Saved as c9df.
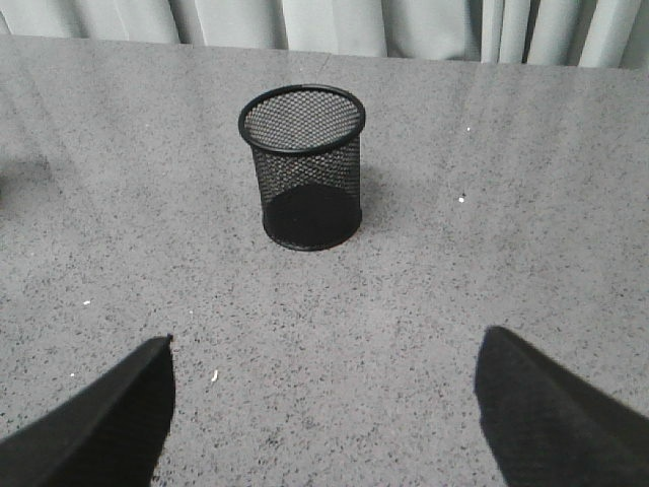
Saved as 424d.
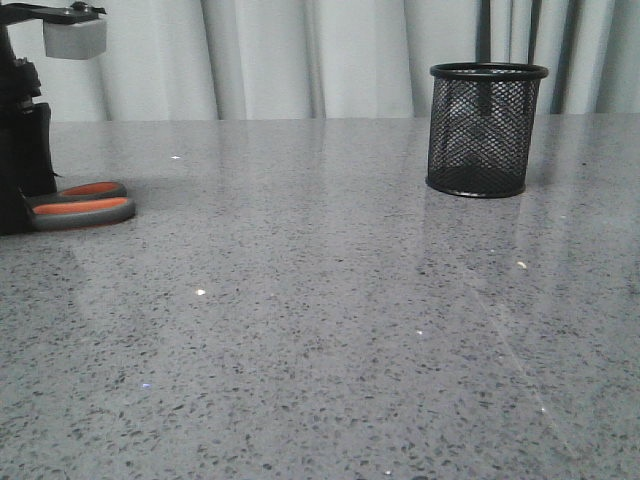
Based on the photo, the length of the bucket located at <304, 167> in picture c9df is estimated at 12.4cm.
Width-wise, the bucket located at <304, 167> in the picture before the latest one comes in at 7.6cm.
